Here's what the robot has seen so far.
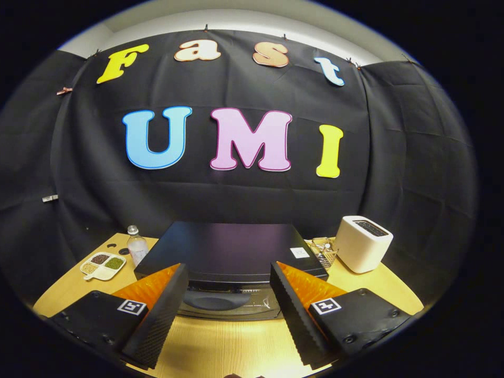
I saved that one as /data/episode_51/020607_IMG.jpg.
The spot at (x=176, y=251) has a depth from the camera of 278 mm.
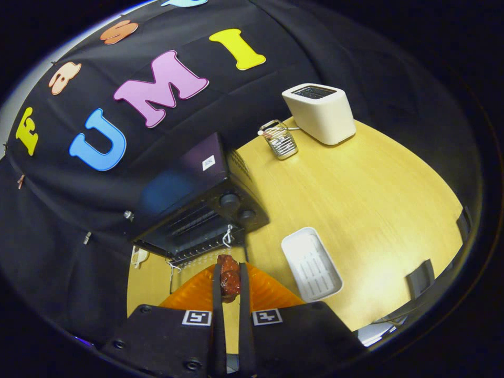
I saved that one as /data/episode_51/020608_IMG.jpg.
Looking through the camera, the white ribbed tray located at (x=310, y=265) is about 265 mm away.
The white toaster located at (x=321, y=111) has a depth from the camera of 378 mm.
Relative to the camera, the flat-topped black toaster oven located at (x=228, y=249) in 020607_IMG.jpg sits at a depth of 307 mm.
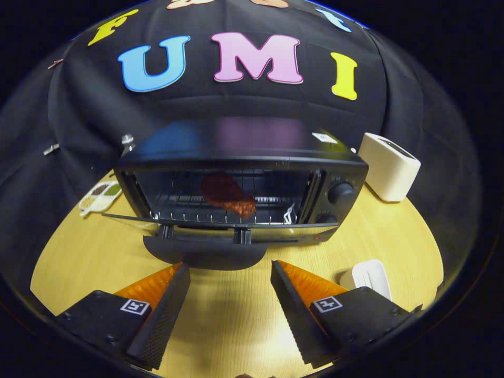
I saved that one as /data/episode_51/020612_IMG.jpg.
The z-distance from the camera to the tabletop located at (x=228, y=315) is 169 mm.
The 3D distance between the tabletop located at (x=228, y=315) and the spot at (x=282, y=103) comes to 805 mm.
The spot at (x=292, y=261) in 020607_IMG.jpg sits 274 mm from the camera.
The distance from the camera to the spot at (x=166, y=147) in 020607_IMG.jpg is 652 mm.
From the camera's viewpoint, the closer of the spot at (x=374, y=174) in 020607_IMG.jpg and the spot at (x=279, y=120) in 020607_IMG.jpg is the spot at (x=279, y=120) in 020607_IMG.jpg.
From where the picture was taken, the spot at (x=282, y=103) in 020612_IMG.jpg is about 658 mm away.
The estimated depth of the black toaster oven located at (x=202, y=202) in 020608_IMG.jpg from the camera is 304 mm.
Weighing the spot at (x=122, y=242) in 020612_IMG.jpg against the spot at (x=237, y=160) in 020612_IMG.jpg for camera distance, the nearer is the spot at (x=237, y=160) in 020612_IMG.jpg.
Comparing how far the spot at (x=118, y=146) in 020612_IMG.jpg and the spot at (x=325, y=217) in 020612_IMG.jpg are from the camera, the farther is the spot at (x=118, y=146) in 020612_IMG.jpg.
